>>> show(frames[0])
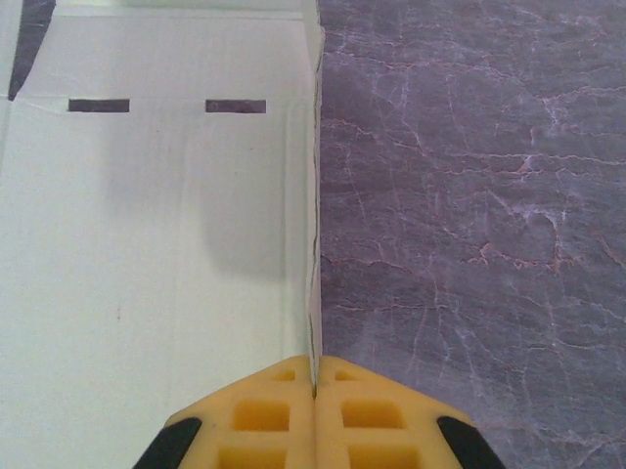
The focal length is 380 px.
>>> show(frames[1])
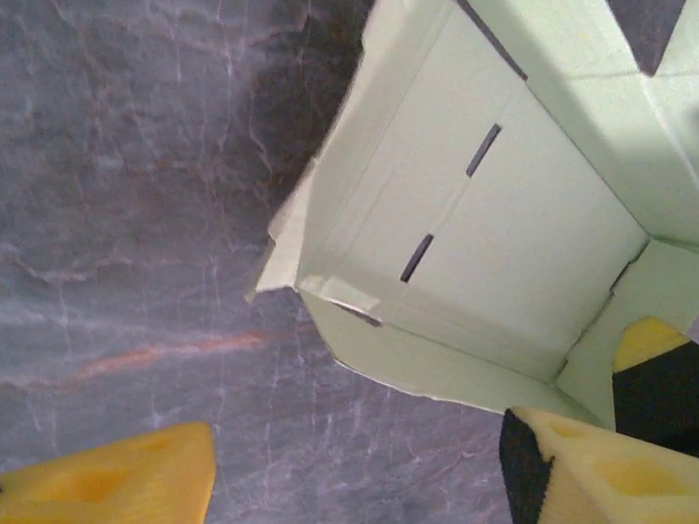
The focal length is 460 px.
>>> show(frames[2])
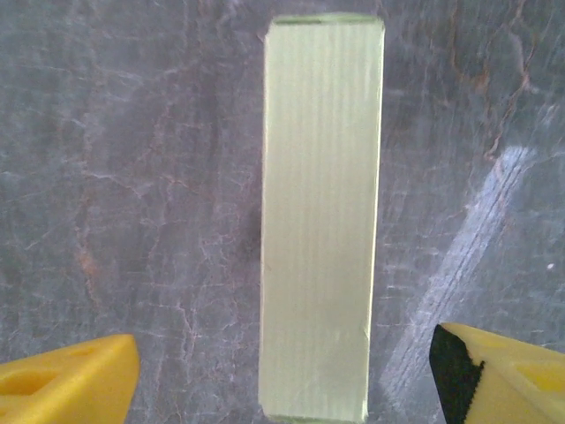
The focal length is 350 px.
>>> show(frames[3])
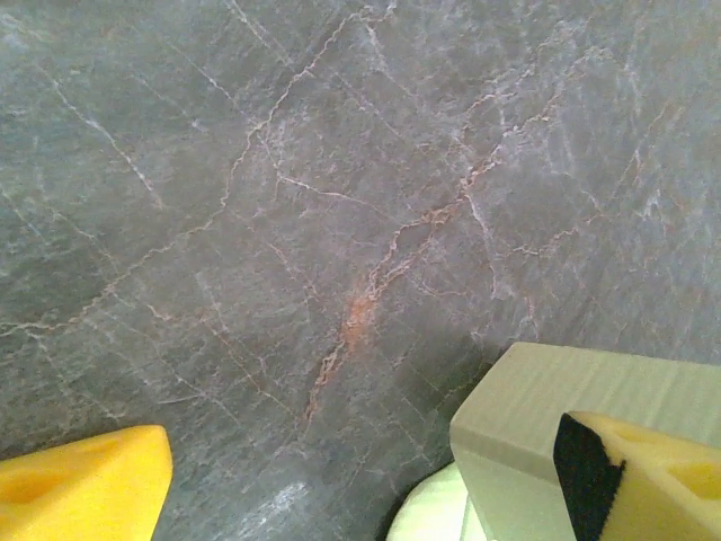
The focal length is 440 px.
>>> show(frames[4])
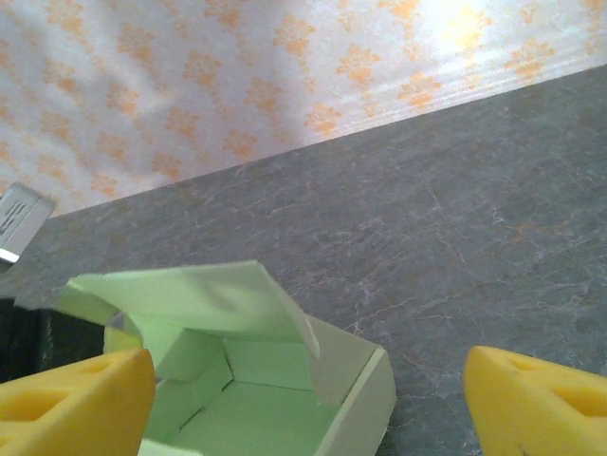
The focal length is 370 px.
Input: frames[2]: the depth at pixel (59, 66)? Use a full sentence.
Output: Pixel (59, 66) lies at roughly 23.2 centimetres from the camera.
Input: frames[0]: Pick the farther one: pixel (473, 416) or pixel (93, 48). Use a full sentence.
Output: Of pixel (473, 416) and pixel (93, 48), the camera is farther from pixel (93, 48).
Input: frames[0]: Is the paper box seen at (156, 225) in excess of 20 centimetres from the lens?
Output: No
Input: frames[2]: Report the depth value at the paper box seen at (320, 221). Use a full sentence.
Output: The distance between the lens and the paper box seen at (320, 221) is 12.6 centimetres.
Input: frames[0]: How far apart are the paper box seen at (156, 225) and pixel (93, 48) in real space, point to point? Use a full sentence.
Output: Taking depth into account, the paper box seen at (156, 225) and pixel (93, 48) are 9.5 centimetres apart.
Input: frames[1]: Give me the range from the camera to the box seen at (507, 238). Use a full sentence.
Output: The estimated depth of the box seen at (507, 238) from the camera is 19.0 centimetres.
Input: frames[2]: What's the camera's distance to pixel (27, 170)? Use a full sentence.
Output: Pixel (27, 170) lies at roughly 23.9 centimetres from the camera.
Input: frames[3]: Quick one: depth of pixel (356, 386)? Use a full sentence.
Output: The camera's distance to pixel (356, 386) comes out to 12.7 centimetres.
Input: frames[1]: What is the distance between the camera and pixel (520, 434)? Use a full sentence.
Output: Measured from the camera, pixel (520, 434) is 8.2 centimetres away.
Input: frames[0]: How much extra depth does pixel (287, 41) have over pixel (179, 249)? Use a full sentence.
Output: How much farther pixel (287, 41) is than pixel (179, 249) from the camera: 3.4 centimetres.
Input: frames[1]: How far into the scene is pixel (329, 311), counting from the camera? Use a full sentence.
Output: The distance between the lens and pixel (329, 311) is 14.6 centimetres.
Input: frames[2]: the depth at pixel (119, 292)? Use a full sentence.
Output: From the lens, pixel (119, 292) is about 24.1 centimetres away.
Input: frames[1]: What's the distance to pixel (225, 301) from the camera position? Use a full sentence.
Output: Seen from the camera, pixel (225, 301) lies at a depth of 13.8 centimetres.
